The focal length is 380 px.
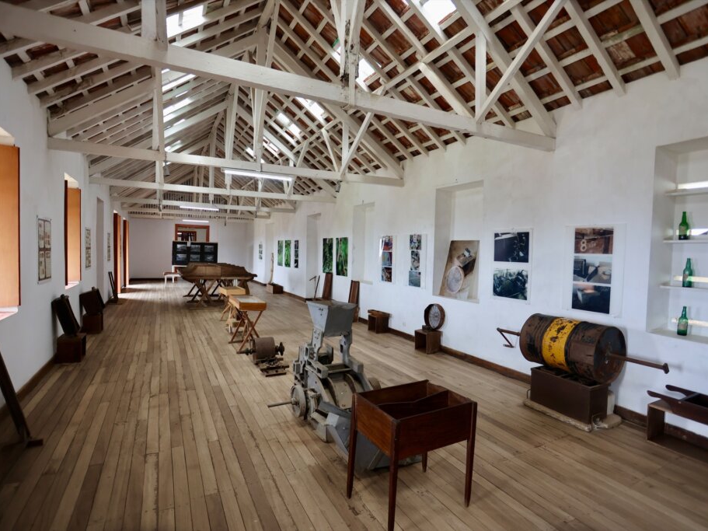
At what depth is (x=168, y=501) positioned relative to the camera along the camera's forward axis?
8.96 ft

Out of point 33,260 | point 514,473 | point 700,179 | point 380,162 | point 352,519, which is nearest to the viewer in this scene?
point 352,519

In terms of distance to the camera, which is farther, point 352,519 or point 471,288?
point 471,288

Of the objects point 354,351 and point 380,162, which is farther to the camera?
point 380,162

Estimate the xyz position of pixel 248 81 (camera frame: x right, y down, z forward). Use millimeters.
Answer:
(-885, -1553, 3210)

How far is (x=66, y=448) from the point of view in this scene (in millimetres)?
3417

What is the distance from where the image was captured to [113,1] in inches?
156

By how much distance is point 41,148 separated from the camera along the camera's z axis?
5.15m

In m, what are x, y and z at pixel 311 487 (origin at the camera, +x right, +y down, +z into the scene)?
(-0.32, 1.69, 2.88)

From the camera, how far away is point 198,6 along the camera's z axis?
4961mm

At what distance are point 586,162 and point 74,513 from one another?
5.88 metres

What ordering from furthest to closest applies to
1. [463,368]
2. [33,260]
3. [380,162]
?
[380,162] > [463,368] > [33,260]

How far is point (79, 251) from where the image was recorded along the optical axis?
25.7 feet

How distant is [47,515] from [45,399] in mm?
2430

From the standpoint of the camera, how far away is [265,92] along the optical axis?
7210mm

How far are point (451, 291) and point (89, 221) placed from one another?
8.20 m

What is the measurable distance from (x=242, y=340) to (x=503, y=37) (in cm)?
657

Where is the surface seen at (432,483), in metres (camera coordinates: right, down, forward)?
(0.63, 1.73, 2.95)

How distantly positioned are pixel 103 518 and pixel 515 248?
530 cm

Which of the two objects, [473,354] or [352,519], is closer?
[352,519]

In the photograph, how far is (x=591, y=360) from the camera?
384cm

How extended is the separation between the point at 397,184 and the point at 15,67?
231 inches

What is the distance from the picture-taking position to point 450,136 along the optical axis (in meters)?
6.44
